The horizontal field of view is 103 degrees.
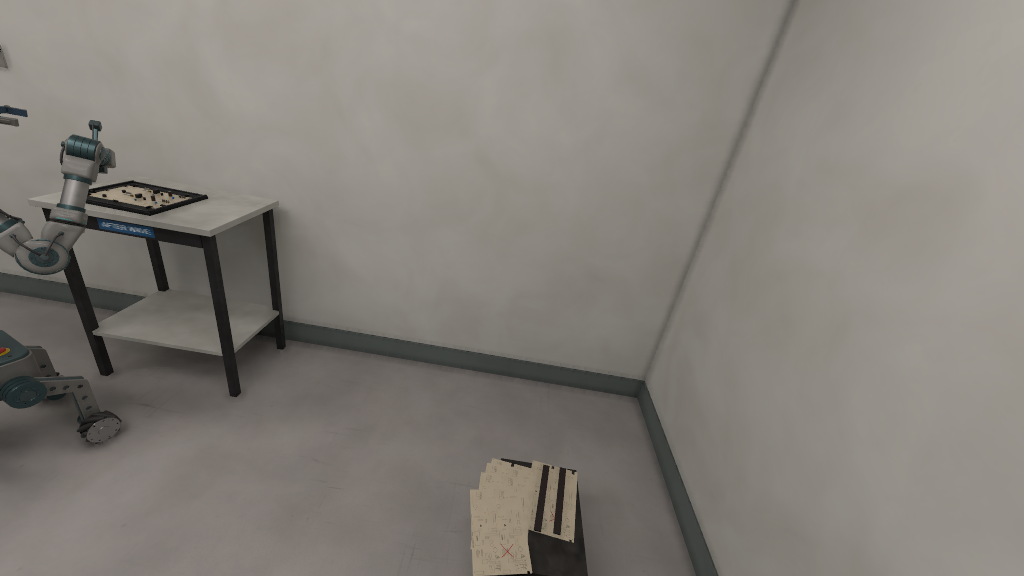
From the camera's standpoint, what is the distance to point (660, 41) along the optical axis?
155.1cm

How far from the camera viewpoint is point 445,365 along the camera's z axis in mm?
2258

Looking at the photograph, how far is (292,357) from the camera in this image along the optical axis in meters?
2.12

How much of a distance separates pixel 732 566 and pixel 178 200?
2396 mm

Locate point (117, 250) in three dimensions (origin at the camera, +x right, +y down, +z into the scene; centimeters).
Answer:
(-199.2, -18.9, 205.8)

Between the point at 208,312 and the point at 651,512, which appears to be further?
the point at 208,312

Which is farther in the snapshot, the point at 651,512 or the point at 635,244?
the point at 635,244

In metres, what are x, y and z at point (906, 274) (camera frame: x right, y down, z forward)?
(0.866, -0.030, 0.894)

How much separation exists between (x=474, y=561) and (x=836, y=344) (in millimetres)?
1149

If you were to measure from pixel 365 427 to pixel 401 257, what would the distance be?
79.7 centimetres

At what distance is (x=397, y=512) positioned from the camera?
147.7 cm

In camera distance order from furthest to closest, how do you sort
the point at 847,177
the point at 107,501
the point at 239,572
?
1. the point at 107,501
2. the point at 239,572
3. the point at 847,177

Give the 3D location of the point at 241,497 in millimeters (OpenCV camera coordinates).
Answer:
(-950, 736, 1432)

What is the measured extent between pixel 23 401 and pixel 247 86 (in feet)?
4.41

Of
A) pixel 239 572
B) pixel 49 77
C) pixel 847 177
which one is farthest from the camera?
pixel 49 77

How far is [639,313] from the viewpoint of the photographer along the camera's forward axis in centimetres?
206.6

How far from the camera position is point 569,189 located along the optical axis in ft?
5.95

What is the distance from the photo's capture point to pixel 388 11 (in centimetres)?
155.2

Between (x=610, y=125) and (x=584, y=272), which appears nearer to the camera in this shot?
(x=610, y=125)

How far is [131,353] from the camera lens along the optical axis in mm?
1952

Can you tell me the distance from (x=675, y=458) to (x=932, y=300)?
1183 millimetres

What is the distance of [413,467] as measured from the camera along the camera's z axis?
5.427 feet

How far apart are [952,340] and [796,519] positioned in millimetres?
594
